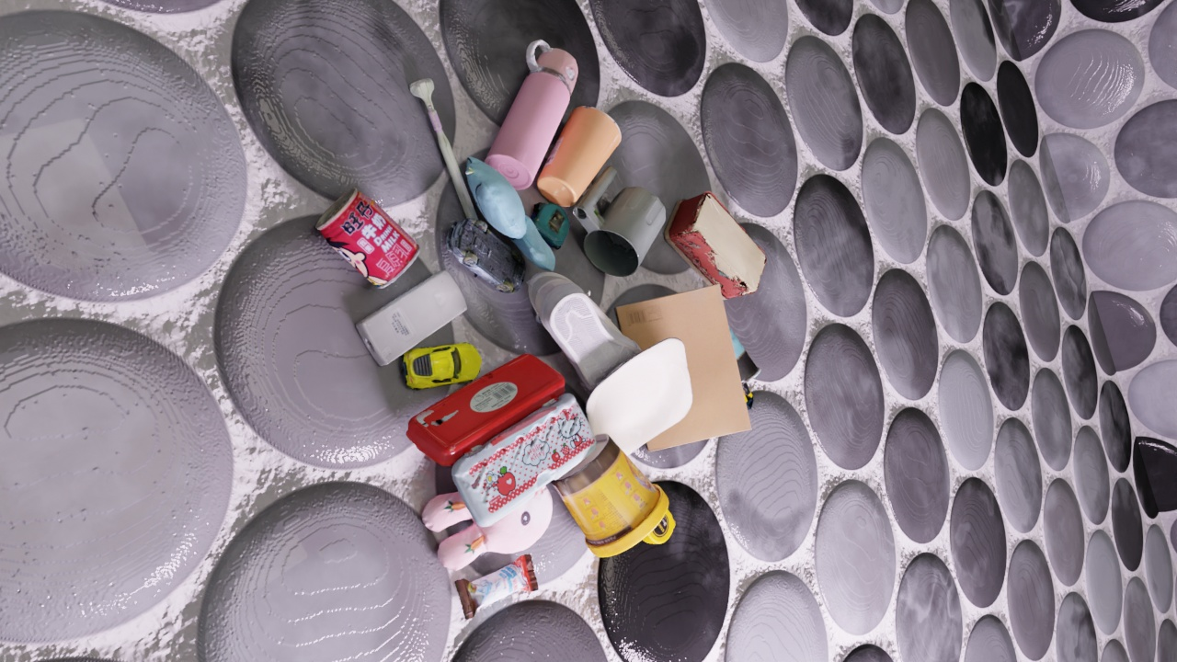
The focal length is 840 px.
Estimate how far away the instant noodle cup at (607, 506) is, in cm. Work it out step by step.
Edge pixels: (586, 457), (662, 542)
Real size: about 14.4 cm
Apparent size = sqrt((662 - 586)^2 + (542 - 457)^2) = 114 px
Depth = focal length * real size / apparent size = 840 * 14.4 / 114 = 106.1 cm
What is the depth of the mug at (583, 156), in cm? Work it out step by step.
Edge pixels: (604, 112), (554, 203)
Real size: about 13.9 cm
Apparent size = sqrt((604 - 554)^2 + (203 - 112)^2) = 104 px
Depth = focal length * real size / apparent size = 840 * 13.9 / 104 = 112.3 cm
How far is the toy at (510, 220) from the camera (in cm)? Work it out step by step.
Edge pixels: (473, 157), (539, 268)
Real size: about 15.7 cm
Apparent size = sqrt((539 - 473)^2 + (268 - 157)^2) = 129 px
Depth = focal length * real size / apparent size = 840 * 15.7 / 129 = 102.2 cm
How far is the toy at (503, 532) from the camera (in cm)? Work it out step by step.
Edge pixels: (428, 529), (550, 492)
Real size: about 14.8 cm
Apparent size = sqrt((550 - 428)^2 + (529 - 492)^2) = 127 px
Depth = focal length * real size / apparent size = 840 * 14.8 / 127 = 97.9 cm
